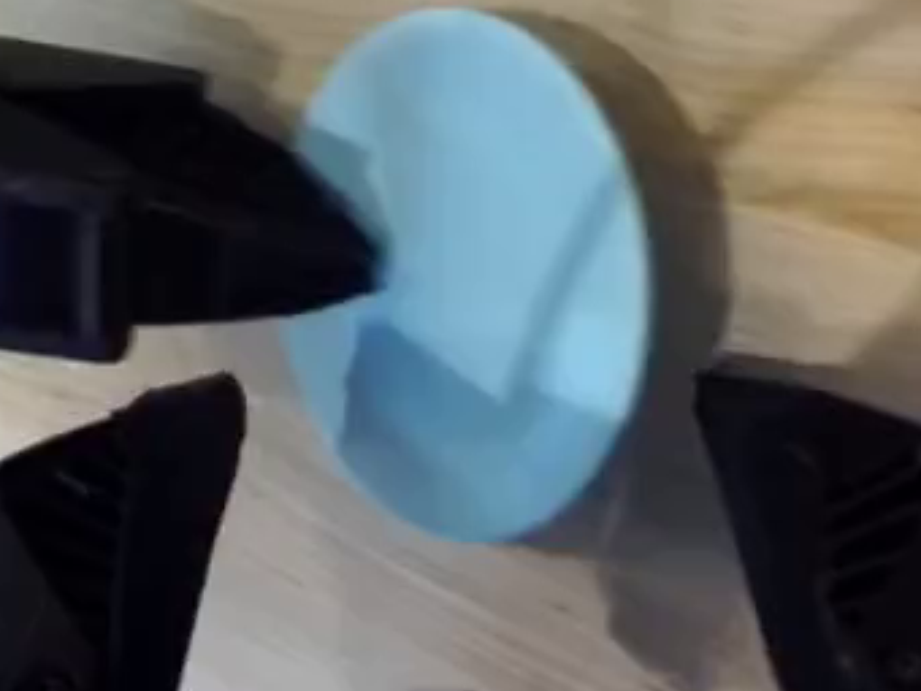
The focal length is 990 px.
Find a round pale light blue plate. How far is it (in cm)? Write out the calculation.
Position in the image: (467, 372)
Endpoints: (453, 536), (489, 17)
Apparent size = √((489 - 453)² + (536 - 17)²) = 520 px
True size ≈ 11.2 cm
Depth = focal length · true size / apparent size = 990 · 11.2 / 520 = 21.3 cm
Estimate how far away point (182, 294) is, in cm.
20.1
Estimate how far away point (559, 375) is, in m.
0.203
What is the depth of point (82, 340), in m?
0.189
